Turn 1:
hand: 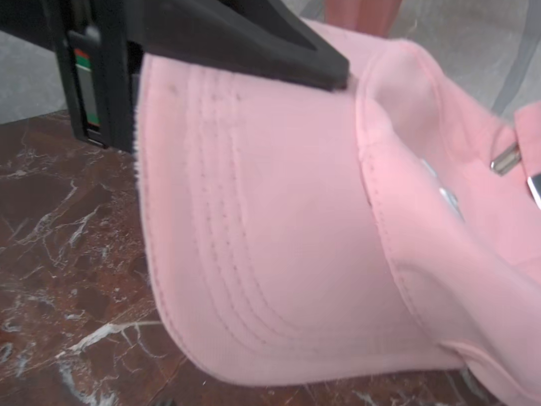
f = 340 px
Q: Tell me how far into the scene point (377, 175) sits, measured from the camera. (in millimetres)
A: That's 122 mm.
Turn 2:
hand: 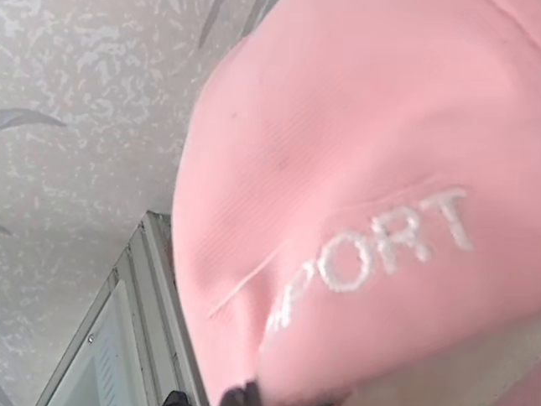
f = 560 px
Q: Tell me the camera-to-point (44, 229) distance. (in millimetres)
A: Estimated at 622 mm.
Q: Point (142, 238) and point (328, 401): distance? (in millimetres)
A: Roughly 574 mm.
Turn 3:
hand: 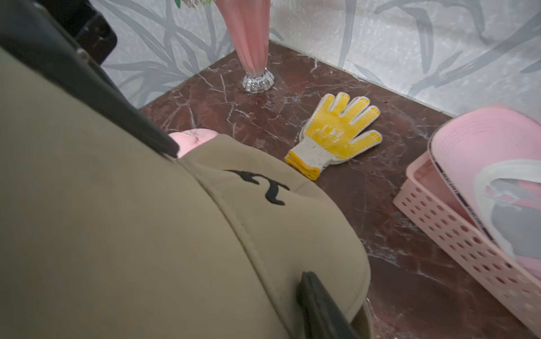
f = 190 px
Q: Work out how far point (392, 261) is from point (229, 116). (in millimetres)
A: Roughly 449 mm.
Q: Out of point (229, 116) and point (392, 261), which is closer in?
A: Point (392, 261) is closest.
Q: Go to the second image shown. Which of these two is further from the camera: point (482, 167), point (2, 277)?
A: Point (2, 277) is the more distant one.
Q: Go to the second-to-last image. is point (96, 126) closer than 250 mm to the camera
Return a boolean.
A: False
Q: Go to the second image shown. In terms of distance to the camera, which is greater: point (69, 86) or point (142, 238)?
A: Point (142, 238) is deeper.
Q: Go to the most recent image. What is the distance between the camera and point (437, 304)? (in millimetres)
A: I'd say 253 mm.
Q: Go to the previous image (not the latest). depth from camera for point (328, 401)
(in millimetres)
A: Close to 86 mm.
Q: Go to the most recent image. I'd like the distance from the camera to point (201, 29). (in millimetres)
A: Its depth is about 645 mm.
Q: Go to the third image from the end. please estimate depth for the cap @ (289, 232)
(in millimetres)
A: Looks like 111 mm.
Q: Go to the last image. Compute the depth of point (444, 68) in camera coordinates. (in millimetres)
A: Maybe 395 mm.
